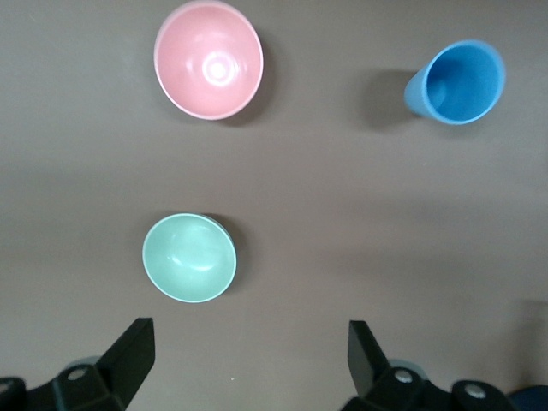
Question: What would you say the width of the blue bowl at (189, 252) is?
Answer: 13.5 cm

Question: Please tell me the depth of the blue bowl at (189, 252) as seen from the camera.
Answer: 52.2 cm

